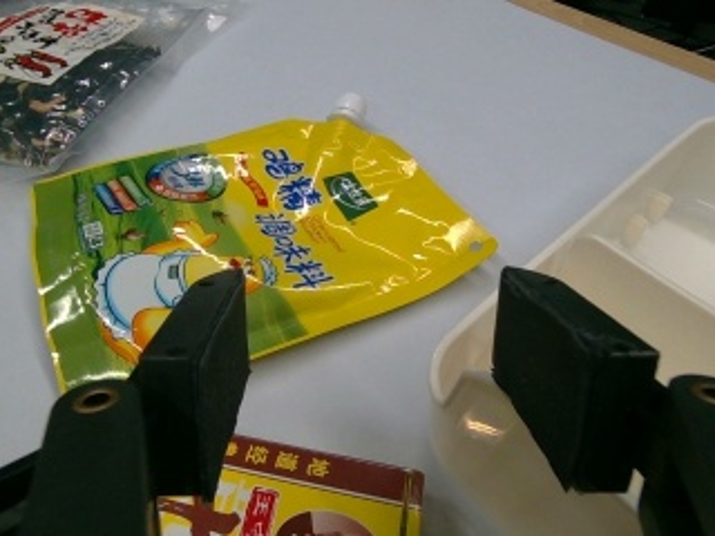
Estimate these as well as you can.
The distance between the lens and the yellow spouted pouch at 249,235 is 24 cm.
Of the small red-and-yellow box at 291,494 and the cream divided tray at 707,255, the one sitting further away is the cream divided tray.
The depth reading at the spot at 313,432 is 20 cm.
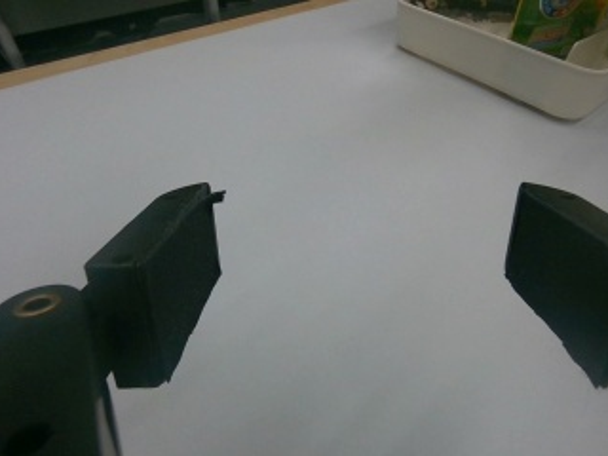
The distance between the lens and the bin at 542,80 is 34 cm.
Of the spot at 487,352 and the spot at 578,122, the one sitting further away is the spot at 578,122.
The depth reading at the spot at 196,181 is 28 cm.
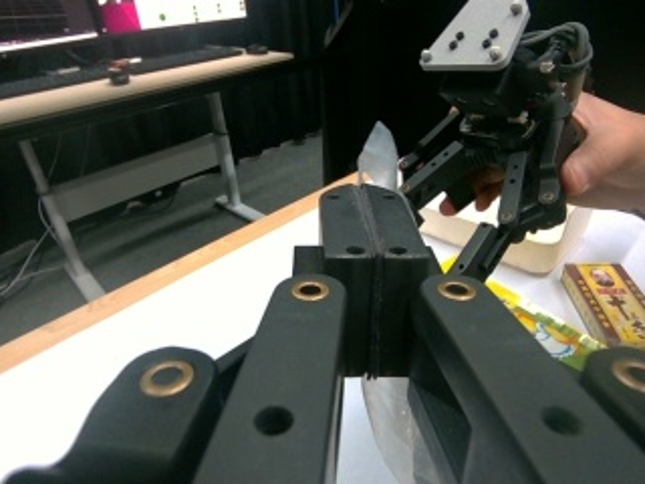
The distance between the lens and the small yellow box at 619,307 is 42 cm.
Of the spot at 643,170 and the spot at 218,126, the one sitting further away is the spot at 218,126.
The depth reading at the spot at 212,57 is 162 cm.
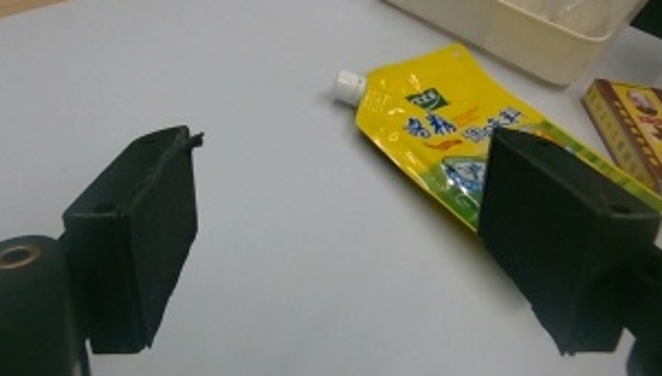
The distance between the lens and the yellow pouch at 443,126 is 34 cm.
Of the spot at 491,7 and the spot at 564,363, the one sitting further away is the spot at 491,7.
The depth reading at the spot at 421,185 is 29 cm.
